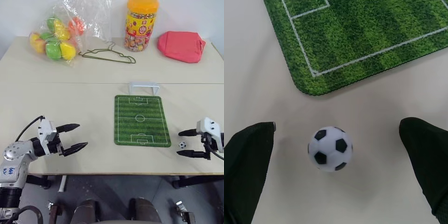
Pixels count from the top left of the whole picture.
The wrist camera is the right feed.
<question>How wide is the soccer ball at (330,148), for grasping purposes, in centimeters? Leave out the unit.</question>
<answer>2</answer>
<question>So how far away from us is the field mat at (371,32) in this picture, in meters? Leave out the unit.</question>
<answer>0.12</answer>
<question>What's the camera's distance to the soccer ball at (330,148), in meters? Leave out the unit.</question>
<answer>0.09</answer>
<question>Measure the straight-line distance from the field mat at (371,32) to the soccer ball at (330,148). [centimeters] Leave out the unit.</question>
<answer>8</answer>
